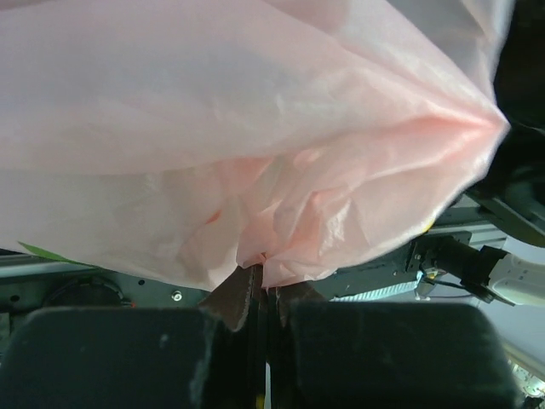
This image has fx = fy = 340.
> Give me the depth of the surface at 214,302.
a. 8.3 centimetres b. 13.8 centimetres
a
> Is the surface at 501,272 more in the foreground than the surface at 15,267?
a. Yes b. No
b
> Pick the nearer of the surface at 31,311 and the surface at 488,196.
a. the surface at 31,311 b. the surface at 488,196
b
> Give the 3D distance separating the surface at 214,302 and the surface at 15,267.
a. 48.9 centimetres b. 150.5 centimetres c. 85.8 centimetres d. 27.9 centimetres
d
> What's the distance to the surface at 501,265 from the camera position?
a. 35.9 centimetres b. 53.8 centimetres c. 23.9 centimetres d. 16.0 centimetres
b
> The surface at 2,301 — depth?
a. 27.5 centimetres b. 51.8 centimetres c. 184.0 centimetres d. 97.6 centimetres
a
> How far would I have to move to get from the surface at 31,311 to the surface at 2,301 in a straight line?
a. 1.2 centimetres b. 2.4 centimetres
b
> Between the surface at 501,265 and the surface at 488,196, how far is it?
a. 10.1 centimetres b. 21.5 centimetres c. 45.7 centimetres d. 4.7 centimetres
c
